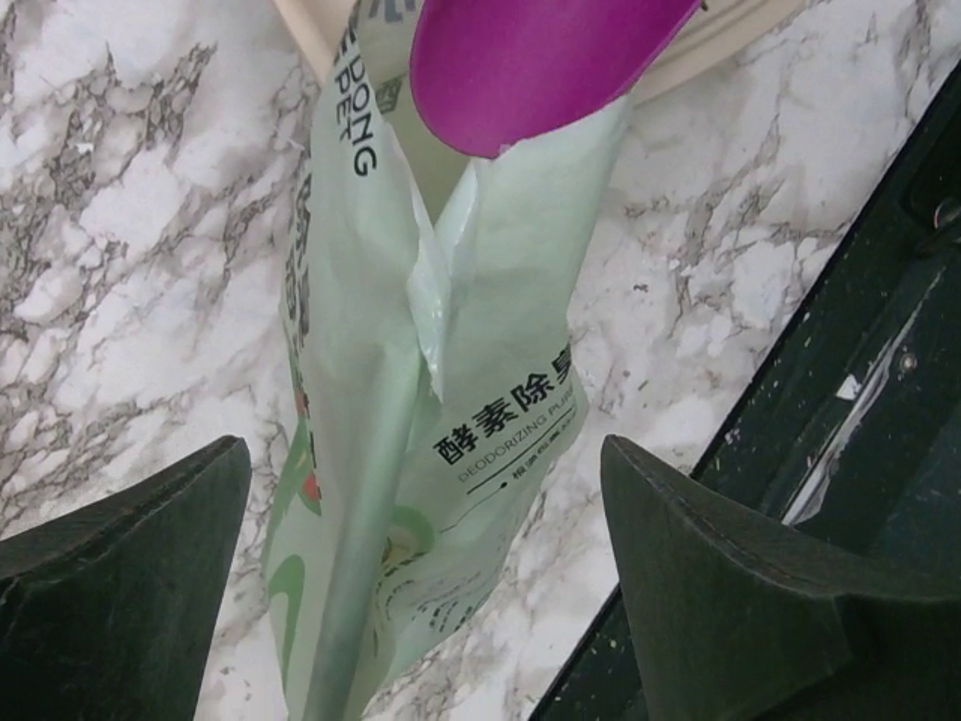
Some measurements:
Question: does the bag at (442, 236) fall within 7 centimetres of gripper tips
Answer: yes

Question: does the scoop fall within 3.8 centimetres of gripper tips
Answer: no

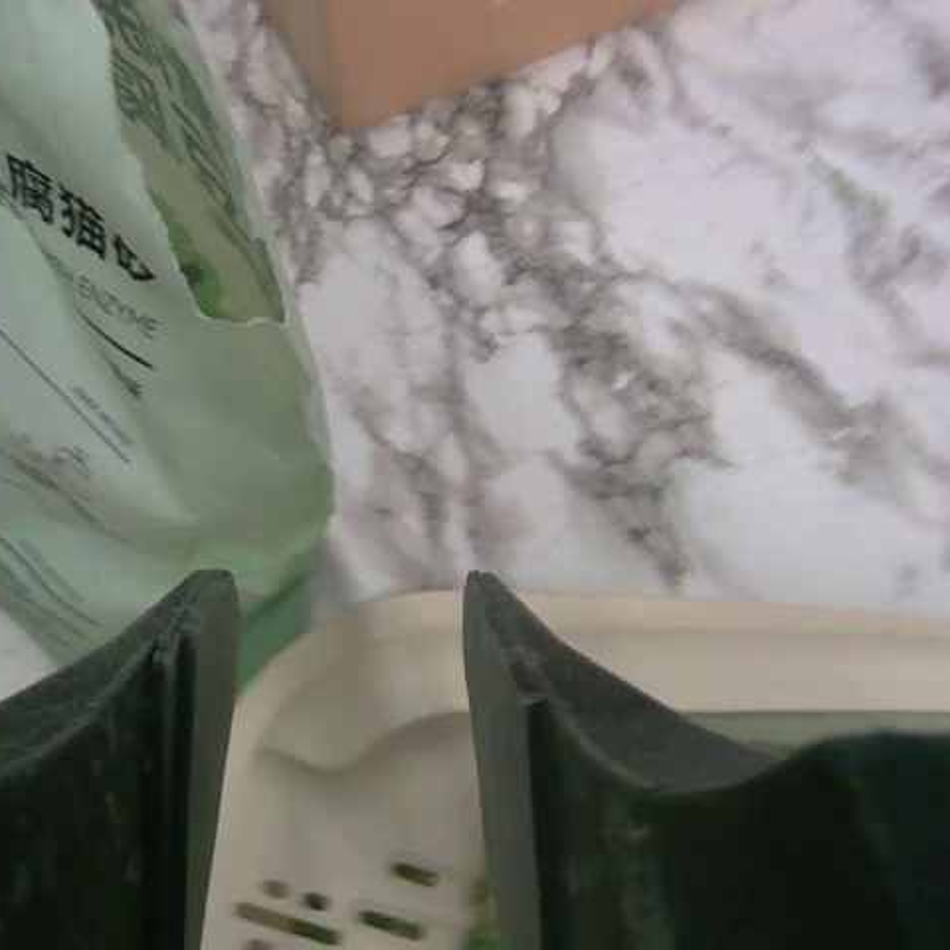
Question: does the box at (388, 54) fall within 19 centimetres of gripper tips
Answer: no

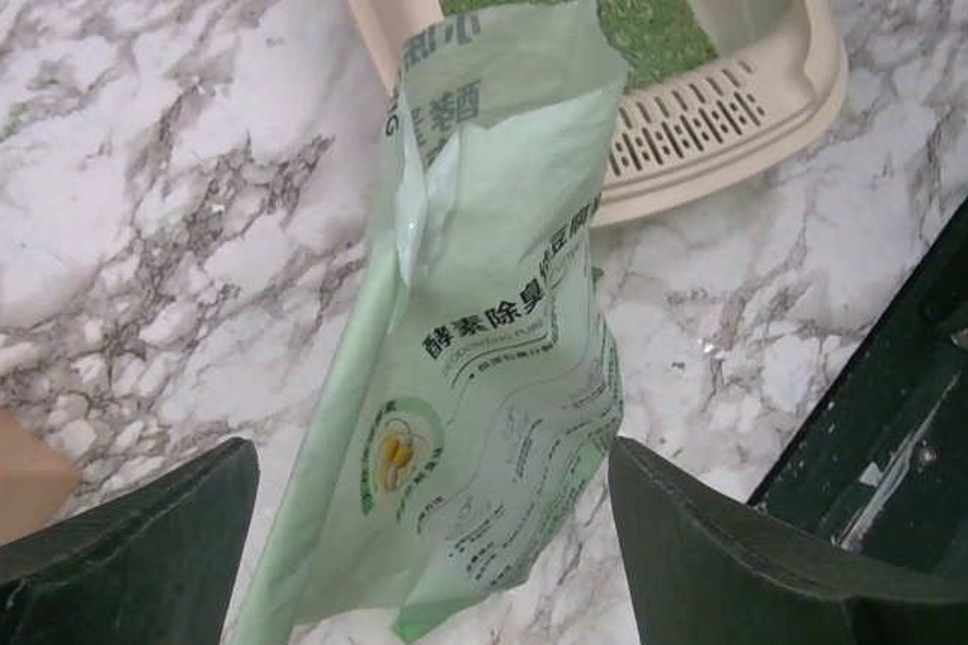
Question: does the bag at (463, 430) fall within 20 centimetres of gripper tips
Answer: yes

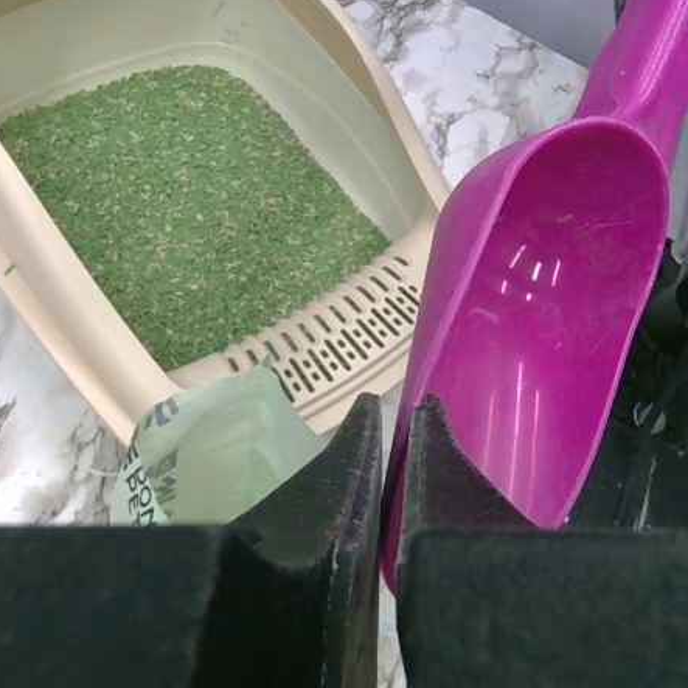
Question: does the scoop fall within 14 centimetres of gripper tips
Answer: yes

